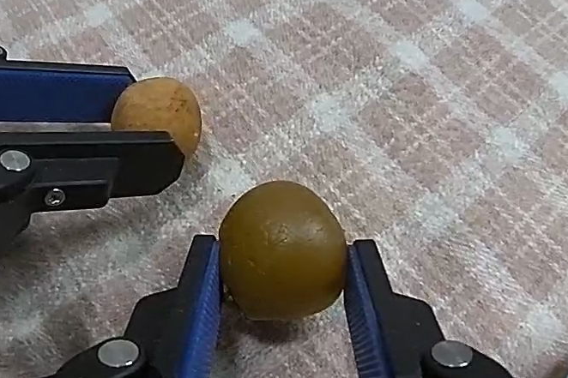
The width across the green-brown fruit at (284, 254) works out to 29 millimetres.
